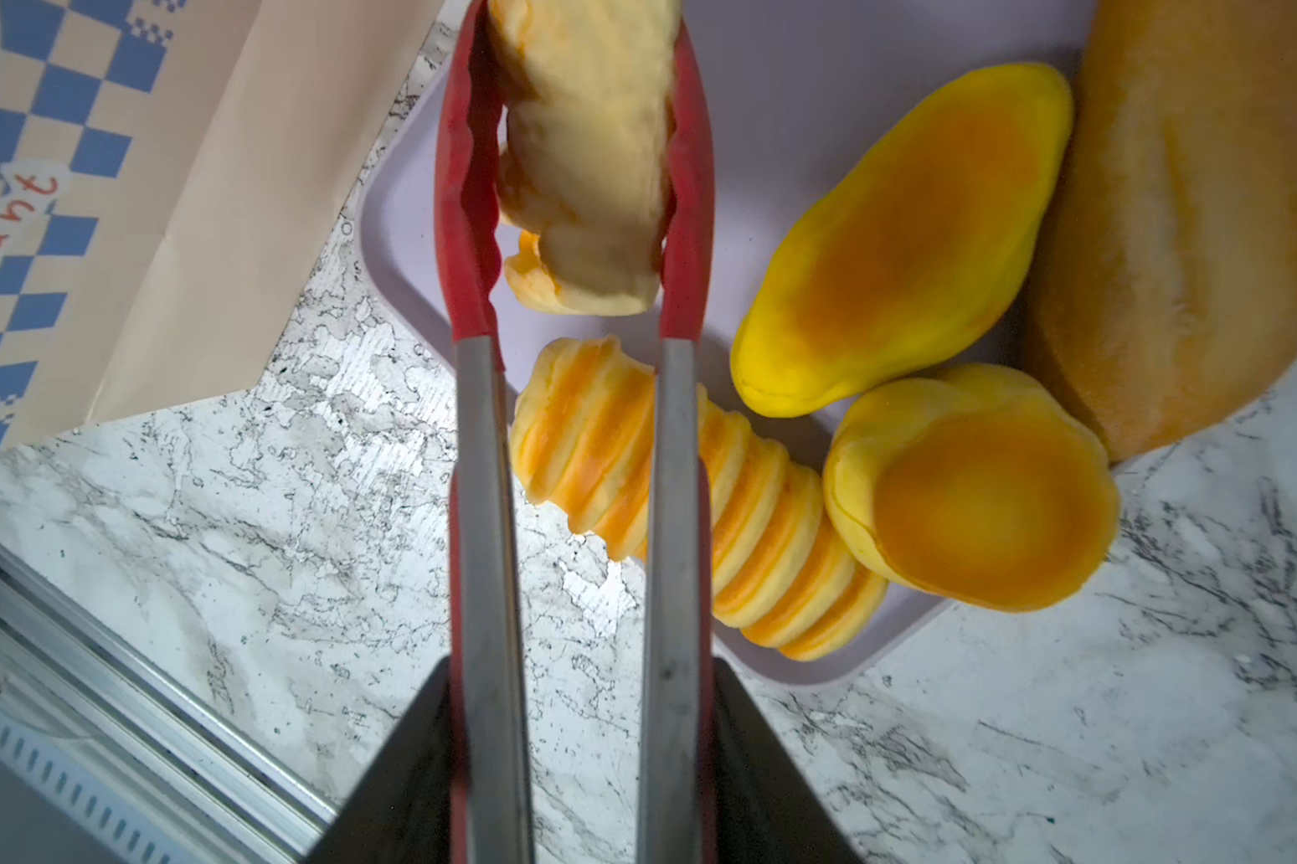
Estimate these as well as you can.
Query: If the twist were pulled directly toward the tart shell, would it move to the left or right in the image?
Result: Right.
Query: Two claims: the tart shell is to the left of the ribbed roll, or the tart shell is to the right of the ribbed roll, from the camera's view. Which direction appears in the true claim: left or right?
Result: Right.
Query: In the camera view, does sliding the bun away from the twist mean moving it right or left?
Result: Right.
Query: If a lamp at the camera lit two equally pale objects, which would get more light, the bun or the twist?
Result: The twist.
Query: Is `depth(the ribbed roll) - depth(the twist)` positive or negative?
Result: Positive.
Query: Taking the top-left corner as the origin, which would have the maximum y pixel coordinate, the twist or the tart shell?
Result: The tart shell.
